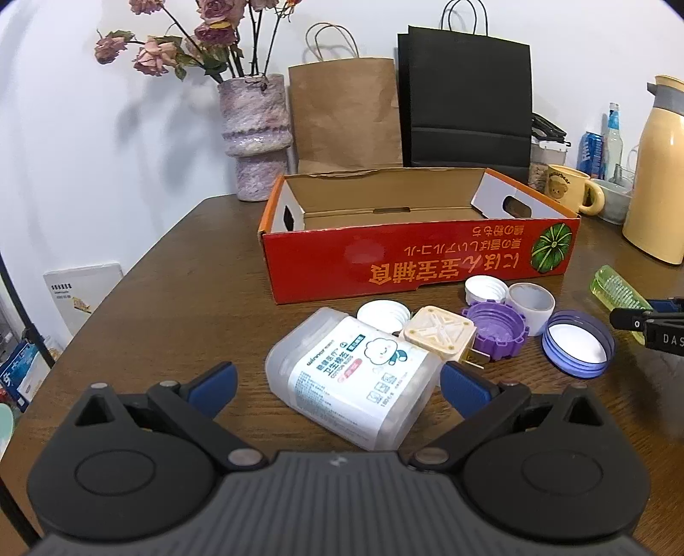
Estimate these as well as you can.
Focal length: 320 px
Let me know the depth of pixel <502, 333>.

22.1 centimetres

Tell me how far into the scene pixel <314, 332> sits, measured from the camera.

18.6 centimetres

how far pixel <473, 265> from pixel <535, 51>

65.6 centimetres

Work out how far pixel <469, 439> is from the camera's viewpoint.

6.5 centimetres

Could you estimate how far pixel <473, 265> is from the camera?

28.7 centimetres

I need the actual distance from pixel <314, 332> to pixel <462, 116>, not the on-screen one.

52.1 centimetres

